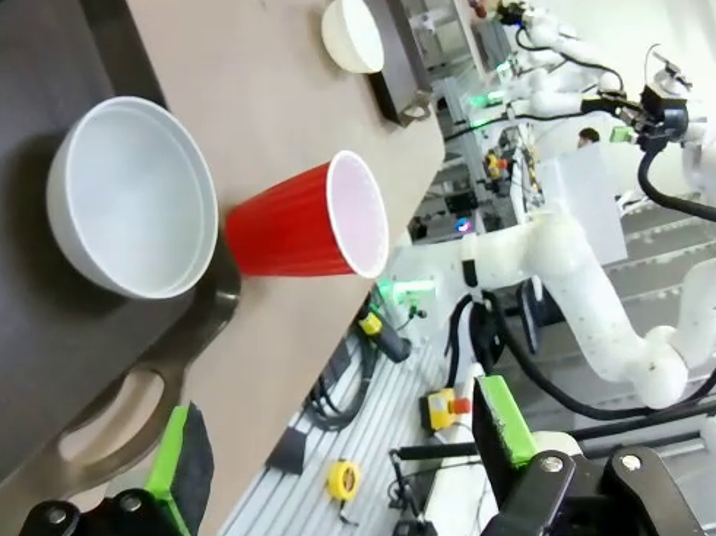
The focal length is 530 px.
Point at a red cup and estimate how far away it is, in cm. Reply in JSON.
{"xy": [316, 222], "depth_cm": 35.9}
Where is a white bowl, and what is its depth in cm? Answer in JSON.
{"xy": [132, 203], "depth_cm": 30.7}
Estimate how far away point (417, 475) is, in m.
0.930
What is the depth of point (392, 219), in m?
0.752
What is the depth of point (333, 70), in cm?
68.2
